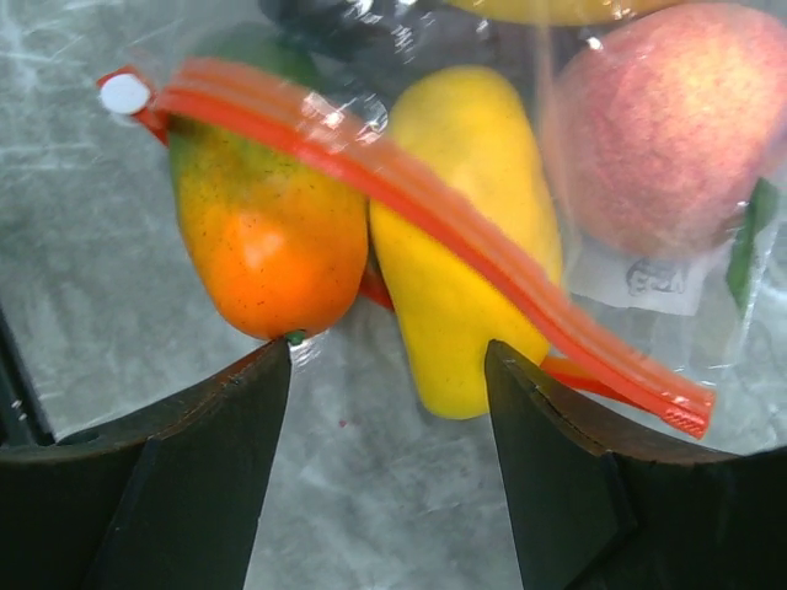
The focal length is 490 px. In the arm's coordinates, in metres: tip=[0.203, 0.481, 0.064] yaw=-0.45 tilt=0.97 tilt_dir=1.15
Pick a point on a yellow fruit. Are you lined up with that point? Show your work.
Yellow fruit: at (458, 307)
Where the gripper would land if lowered straight down: (397, 348)
Error right in the picture: about 0.022 m
Error up in the picture: about 0.014 m
Picture right, in the arm's axes = (cos(yaw), sin(yaw)) = (cos(-0.45), sin(-0.45)) = (0.900, -0.435)
Picture up, in the arm's axes = (-sin(yaw), cos(yaw)) = (0.435, 0.900)
Move = error right * picture right + error up * picture up = 0.022 * (0.900, -0.435) + 0.014 * (0.435, 0.900) = (0.026, 0.003) m
Target = tip + move = (0.203, 0.481) + (0.026, 0.003) = (0.229, 0.484) m
Distance to move = sqrt(0.026^2 + 0.003^2) = 0.026 m
Lined up (within 0.02 m)? 0.026 >= 0.02, so no
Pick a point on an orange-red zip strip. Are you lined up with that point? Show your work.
Orange-red zip strip: at (406, 203)
Where the gripper would land if lowered straight down: (397, 348)
Error right in the picture: about 0.008 m
Error up in the picture: about 0.039 m
Picture right, in the arm's axes = (cos(yaw), sin(yaw)) = (cos(-0.45), sin(-0.45)) = (0.900, -0.435)
Picture up, in the arm's axes = (-sin(yaw), cos(yaw)) = (0.435, 0.900)
Move = error right * picture right + error up * picture up = 0.008 * (0.900, -0.435) + 0.039 * (0.435, 0.900) = (0.024, 0.032) m
Target = tip + move = (0.203, 0.481) + (0.024, 0.032) = (0.227, 0.513) m
Distance to move = sqrt(0.024^2 + 0.032^2) = 0.040 m
Lined up (within 0.02 m)? 0.040 >= 0.02, so no
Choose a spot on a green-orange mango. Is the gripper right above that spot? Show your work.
Green-orange mango: at (264, 235)
Where the gripper would land if lowered straight down: (397, 348)
Error right in the picture: about -0.033 m
Error up in the picture: about 0.033 m
Picture right, in the arm's axes = (cos(yaw), sin(yaw)) = (cos(-0.45), sin(-0.45)) = (0.900, -0.435)
Picture up, in the arm's axes = (-sin(yaw), cos(yaw)) = (0.435, 0.900)
Move = error right * picture right + error up * picture up = -0.033 * (0.900, -0.435) + 0.033 * (0.435, 0.900) = (-0.015, 0.044) m
Target = tip + move = (0.203, 0.481) + (-0.015, 0.044) = (0.188, 0.525) m
Distance to move = sqrt((-0.015)^2 + 0.044^2) = 0.046 m
Lined up (within 0.02 m)? 0.046 >= 0.02, so no
